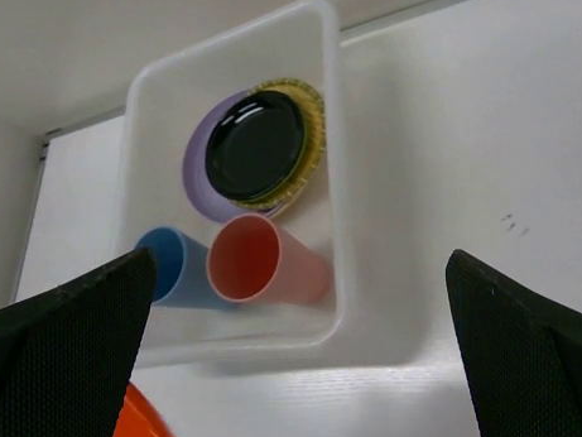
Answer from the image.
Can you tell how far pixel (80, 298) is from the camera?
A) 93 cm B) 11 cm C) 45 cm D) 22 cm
B
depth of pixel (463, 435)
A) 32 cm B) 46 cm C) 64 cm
B
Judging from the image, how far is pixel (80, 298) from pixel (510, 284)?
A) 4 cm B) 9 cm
B
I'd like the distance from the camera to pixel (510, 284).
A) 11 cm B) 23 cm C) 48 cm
A
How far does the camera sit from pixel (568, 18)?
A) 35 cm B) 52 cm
B
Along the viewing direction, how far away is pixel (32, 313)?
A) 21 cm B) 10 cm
B
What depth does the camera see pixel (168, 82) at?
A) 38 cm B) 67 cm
B
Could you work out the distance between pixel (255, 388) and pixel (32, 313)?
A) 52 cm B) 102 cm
A
